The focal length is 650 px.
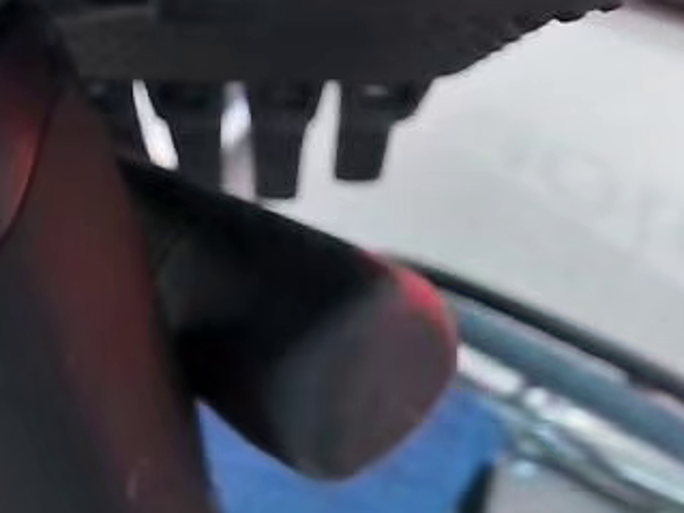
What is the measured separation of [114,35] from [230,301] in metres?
0.034

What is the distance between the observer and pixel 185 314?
0.264ft

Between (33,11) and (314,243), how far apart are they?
4.4 centimetres

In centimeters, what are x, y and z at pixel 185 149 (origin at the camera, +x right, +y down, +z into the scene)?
(-2.6, -1.8, 10.6)

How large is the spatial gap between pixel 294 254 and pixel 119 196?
0.026 metres

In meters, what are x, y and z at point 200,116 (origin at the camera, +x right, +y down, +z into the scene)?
(-0.022, -0.022, 0.099)

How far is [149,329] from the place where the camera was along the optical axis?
68 mm

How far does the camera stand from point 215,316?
8.0cm

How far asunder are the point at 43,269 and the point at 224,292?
30 millimetres

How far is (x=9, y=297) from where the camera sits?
0.052 m

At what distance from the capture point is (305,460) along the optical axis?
82mm

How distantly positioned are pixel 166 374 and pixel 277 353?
0.047ft

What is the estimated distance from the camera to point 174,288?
0.269 ft

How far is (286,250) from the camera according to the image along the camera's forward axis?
84 mm

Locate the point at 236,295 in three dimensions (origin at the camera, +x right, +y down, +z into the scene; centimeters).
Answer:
(-1.3, 0.5, 8.1)

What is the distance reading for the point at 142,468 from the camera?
0.220 ft

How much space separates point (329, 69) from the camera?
3.00 inches
